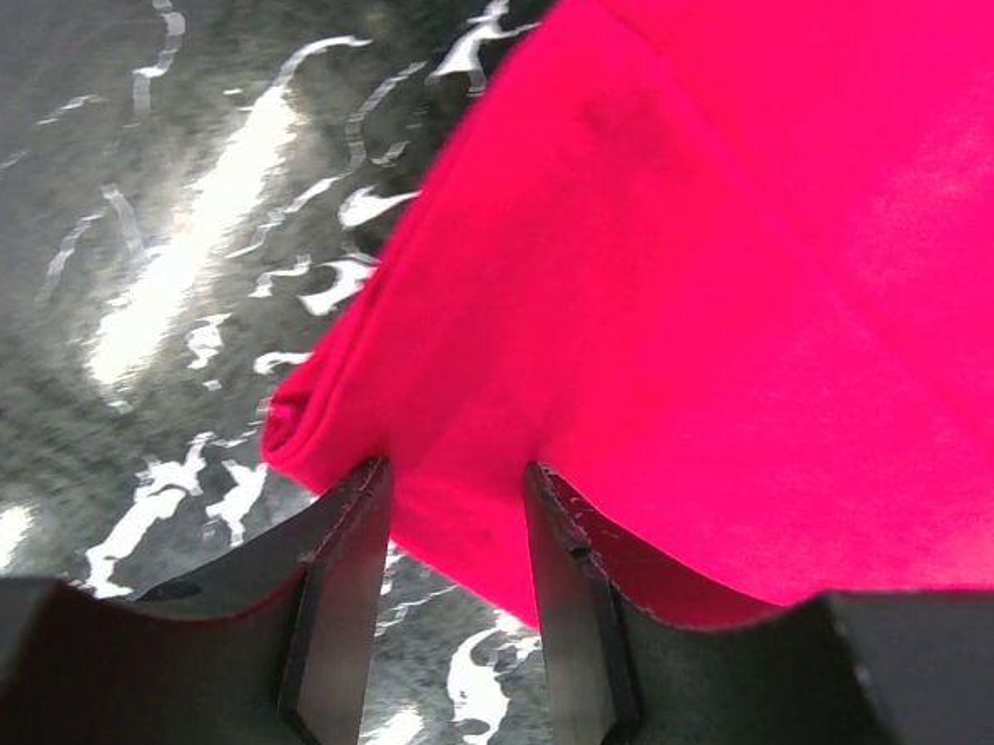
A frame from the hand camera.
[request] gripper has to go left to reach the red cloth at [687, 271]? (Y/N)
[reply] N
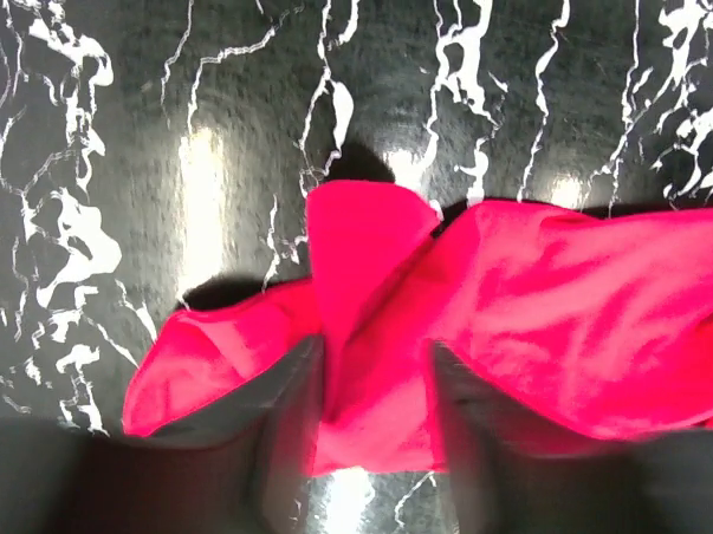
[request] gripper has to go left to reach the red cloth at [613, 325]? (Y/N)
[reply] N
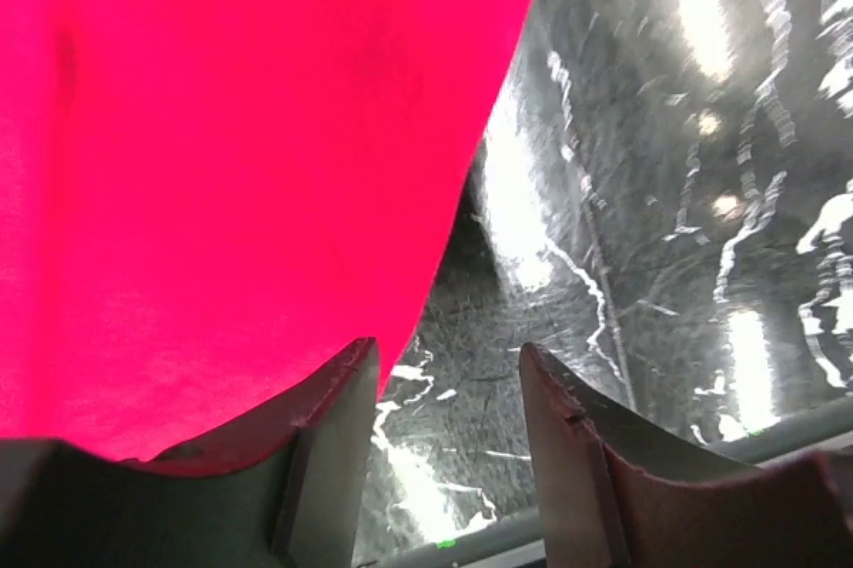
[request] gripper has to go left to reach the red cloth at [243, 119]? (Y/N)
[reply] Y
